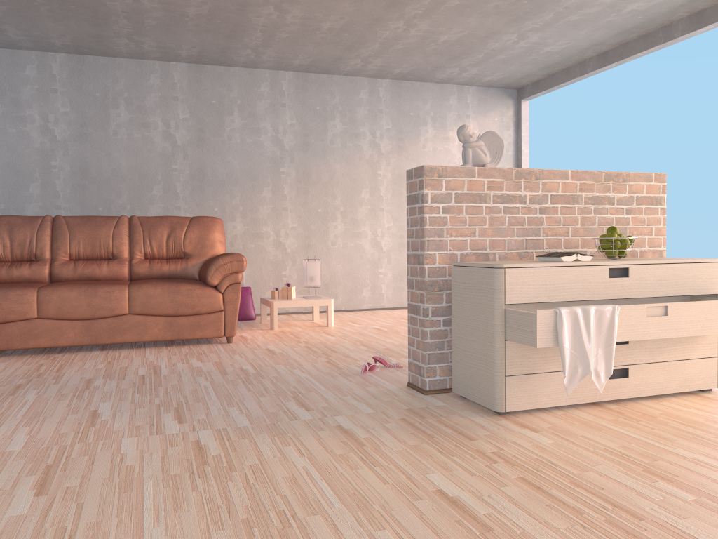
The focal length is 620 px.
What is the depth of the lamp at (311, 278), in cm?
553.2
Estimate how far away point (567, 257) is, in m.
2.750
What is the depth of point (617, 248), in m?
2.880
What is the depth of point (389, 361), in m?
3.523
